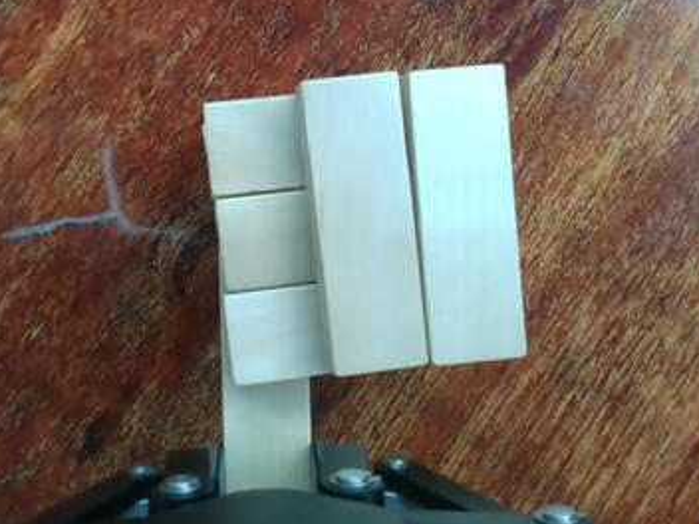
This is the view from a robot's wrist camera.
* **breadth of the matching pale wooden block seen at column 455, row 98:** 0.025 m
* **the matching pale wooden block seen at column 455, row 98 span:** 0.075 m
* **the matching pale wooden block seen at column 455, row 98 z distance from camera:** 0.228 m
